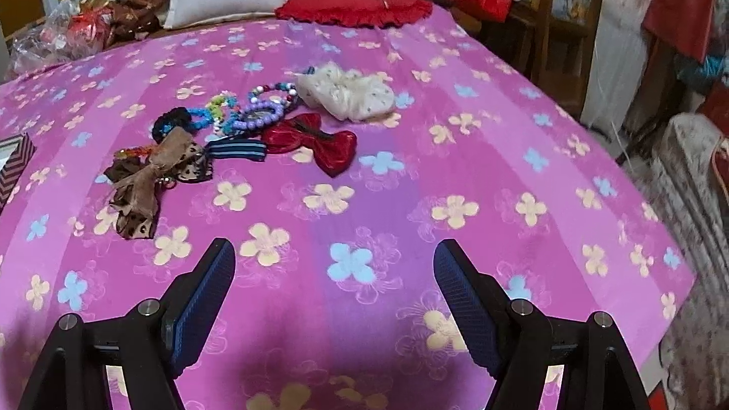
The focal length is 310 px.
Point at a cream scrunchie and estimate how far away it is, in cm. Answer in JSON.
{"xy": [352, 95], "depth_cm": 36.4}
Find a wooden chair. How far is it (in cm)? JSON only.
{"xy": [545, 6], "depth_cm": 79.9}
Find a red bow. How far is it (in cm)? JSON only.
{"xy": [322, 143], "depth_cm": 31.8}
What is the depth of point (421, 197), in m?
0.281
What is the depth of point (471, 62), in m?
0.541
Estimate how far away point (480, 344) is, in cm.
6.7
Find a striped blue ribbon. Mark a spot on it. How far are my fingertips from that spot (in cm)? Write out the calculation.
Where the fingertips would meet: pixel (331, 248), depth ≈ 12.9 cm
Striped blue ribbon: pixel (237, 151), depth ≈ 31.9 cm
Ahead = object depth - fingertip depth = 31.9 - 12.9 = 19.0 cm
Right of the fingertips ≈ -9.9 cm
Down from the fingertips ≈ -4.8 cm
Straight-line distance = √(ahead² + right² + down²) = √(19.0² + (-9.9)² + (-4.8)²) = 22.0 cm
